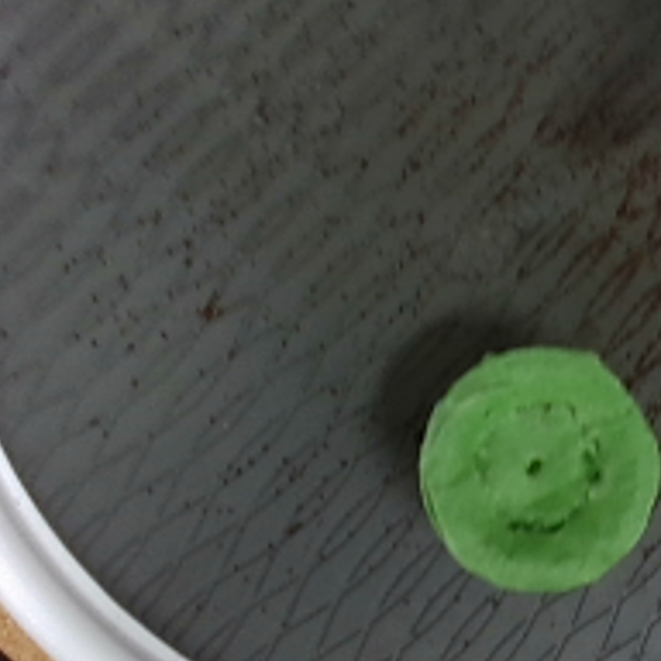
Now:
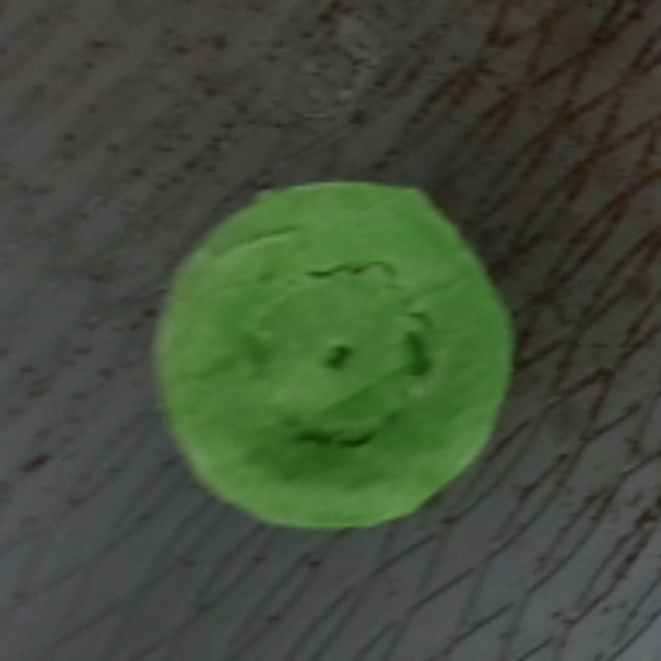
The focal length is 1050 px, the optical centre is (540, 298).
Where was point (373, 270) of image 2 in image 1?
[560, 408]
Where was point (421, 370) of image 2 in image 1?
[594, 479]
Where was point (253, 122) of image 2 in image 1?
[449, 277]
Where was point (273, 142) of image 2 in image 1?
[463, 292]
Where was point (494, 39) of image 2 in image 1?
[622, 214]
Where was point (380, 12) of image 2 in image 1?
[541, 193]
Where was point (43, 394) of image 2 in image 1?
[301, 480]
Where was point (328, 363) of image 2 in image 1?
[527, 471]
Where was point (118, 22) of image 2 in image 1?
[353, 204]
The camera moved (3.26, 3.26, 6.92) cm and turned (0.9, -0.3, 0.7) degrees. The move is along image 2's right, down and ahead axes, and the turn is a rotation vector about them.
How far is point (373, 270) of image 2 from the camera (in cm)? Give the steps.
Match in image 1: (560, 408)
Lens distortion: small
Corrected for the turn = (560, 408) rotated by (-0.9, 0.3, -0.7) degrees = (567, 424)
Parallax in x = 567 − 373 = 194 px
Pixels from centre = 567 − 540 = 27 px
Depth = (focal length × move right − pixels from centre × move ahead) / parallax = (1050 × 3.26 − 27 × 6.92) / 194 = (3423 − 186.84) / 194 = 3236.16 / 194 = 16.7 cm
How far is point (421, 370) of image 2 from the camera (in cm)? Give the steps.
Match in image 1: (594, 479)
Lens distortion: small
Corrected for the turn = (594, 479) rotated by (-0.9, 0.3, -0.7) degrees = (602, 495)
Parallax in x = 602 − 421 = 181 px
Pixels from centre = 602 − 540 = 62 px
Depth = (focal length × move right − pixels from centre × move ahead) / parallax = (1050 × 3.26 − 62 × 6.92) / 181 = (3423 − 429.04) / 181 = 2993.96 / 181 = 16.5 cm
